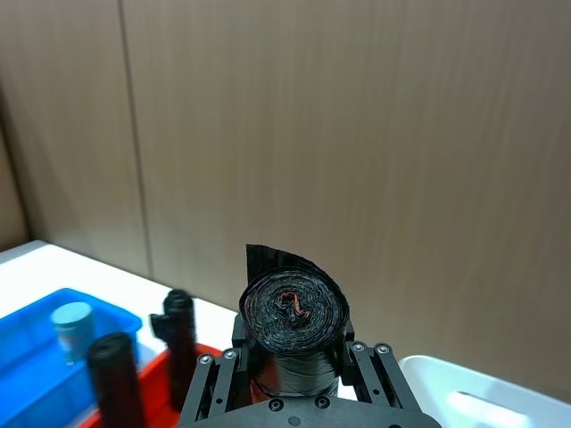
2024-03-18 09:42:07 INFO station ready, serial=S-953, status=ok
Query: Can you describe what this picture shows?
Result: A gripper holds a roll of thin black plastic in front of a wood-panelled wall, with blue, red and white containers on a white table.
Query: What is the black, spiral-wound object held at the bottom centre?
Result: A roll of black plastic bags or film
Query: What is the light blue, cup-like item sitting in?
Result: The blue tray
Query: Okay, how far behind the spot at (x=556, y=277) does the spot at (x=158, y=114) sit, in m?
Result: 0.19
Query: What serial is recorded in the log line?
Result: The serial recorded is S-953.
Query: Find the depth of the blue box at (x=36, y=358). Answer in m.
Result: 0.51
